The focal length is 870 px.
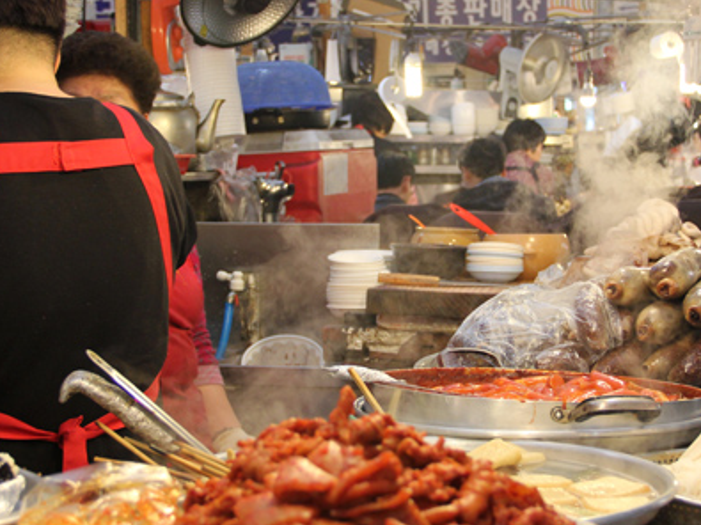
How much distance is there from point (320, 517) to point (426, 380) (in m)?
1.39

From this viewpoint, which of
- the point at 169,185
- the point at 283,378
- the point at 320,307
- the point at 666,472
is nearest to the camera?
the point at 666,472

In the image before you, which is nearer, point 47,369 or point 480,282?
point 47,369

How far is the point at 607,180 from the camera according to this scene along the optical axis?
15.9 ft

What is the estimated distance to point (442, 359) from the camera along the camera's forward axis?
2.60 meters

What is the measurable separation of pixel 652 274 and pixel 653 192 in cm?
235

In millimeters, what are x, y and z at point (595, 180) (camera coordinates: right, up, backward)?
(1395, 470, -4901)

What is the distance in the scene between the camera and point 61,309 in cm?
179

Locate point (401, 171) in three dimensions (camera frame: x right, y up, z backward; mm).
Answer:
(432, 760, -7261)

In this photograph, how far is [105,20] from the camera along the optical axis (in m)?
10.5

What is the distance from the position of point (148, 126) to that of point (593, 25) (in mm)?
10517

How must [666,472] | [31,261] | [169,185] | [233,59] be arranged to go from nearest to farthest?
[666,472] < [31,261] < [169,185] < [233,59]

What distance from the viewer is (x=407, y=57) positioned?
11.0 m

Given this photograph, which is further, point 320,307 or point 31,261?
point 320,307

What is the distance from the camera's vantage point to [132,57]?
258 cm

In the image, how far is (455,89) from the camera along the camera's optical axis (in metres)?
14.3

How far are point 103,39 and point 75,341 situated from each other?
1.10 meters

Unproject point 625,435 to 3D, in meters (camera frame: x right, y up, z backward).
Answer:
(0.57, -0.36, -1.76)

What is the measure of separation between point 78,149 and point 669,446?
1396 mm

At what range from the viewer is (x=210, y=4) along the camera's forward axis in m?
4.63

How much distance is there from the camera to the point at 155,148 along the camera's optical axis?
2026 mm

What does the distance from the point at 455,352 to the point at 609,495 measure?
113 cm

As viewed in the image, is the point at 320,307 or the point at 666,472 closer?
the point at 666,472
